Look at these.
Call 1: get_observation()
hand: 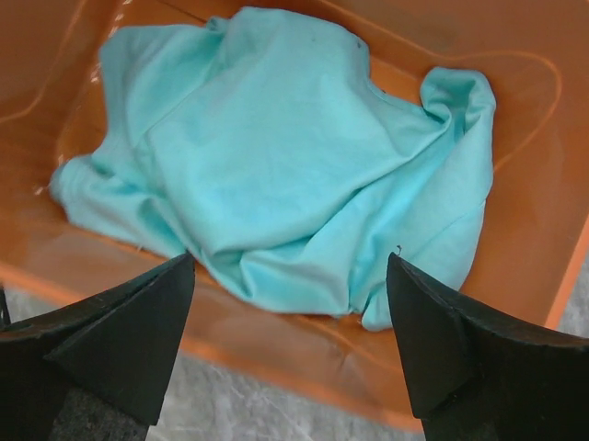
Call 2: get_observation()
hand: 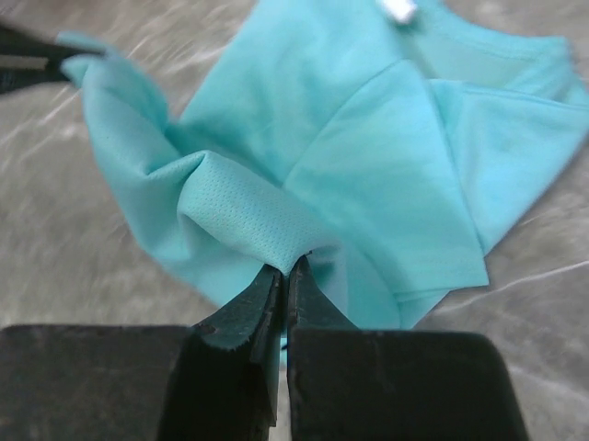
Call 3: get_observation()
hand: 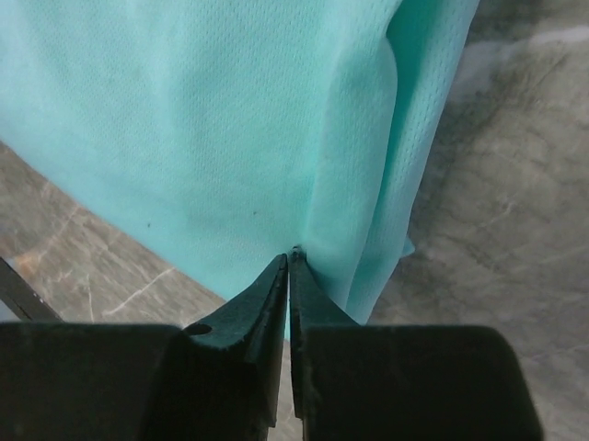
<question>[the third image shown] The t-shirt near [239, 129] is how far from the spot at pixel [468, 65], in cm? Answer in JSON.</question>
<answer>{"estimate_cm": 7.0}</answer>
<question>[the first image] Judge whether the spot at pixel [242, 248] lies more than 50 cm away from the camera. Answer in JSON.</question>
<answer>{"estimate": false}</answer>
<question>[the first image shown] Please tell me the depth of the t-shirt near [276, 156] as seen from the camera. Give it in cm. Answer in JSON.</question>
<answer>{"estimate_cm": 27.5}</answer>
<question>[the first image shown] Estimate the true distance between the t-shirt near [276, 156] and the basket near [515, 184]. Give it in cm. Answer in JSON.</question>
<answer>{"estimate_cm": 18.4}</answer>
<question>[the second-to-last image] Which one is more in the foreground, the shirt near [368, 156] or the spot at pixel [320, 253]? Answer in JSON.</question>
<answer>{"estimate": "spot at pixel [320, 253]"}</answer>
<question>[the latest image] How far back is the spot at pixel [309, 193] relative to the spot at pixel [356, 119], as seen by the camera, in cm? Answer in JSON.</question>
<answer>{"estimate_cm": 3.1}</answer>
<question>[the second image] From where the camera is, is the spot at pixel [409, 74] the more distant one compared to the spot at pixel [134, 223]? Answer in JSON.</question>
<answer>{"estimate": true}</answer>
